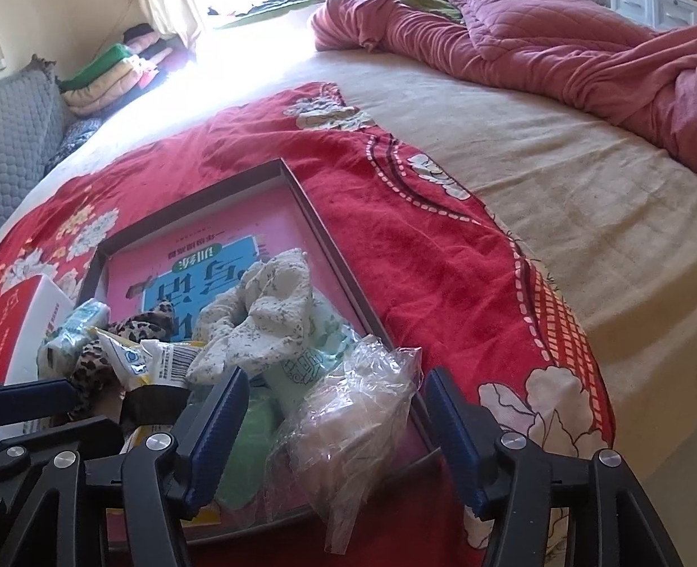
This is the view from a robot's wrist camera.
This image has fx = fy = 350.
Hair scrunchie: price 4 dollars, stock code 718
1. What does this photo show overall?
A shallow box holding a mix of small items, including fabric scrunchies and plastic-wrapped packets, sits on a red floral cloth spread over a bed. Dark gripper fingers reach in from the bottom of the view. Bright light falls across the far side of the bed, where bedding and folded fabrics are piled.
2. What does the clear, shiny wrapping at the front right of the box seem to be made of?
Thin clear plastic
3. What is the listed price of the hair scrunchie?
The hair scrunchie is priced at 4 dollars.
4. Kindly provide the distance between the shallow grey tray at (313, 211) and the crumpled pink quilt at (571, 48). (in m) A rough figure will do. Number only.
0.51
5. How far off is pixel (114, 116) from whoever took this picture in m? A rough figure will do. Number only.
1.26
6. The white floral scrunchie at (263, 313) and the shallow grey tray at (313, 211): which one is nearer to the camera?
white floral scrunchie
